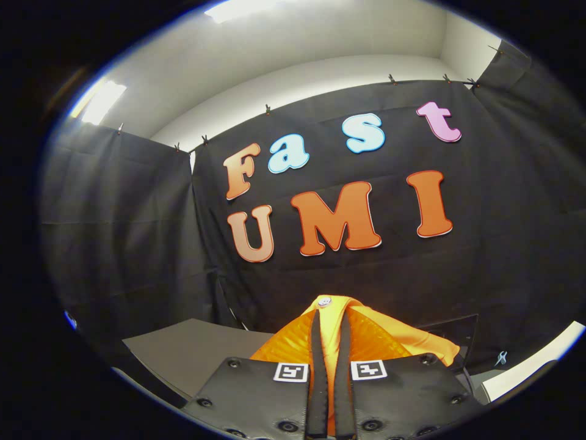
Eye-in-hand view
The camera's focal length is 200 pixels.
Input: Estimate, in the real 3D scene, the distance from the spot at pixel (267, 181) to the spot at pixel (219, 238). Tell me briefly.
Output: 48.5 cm
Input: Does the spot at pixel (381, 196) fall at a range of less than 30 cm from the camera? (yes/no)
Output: no
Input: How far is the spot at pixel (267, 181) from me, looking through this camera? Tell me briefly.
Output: I'd estimate 101.5 cm.
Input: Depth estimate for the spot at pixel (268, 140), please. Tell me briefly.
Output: Approximately 105.1 cm.
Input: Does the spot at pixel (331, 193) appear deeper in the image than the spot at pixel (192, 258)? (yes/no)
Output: no
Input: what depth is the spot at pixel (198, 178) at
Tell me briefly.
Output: That's 125.4 cm.
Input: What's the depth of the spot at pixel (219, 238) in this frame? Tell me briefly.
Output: Somewhere near 114.1 cm.
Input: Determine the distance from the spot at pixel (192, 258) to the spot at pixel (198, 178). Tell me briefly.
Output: That's roughly 62.1 cm.
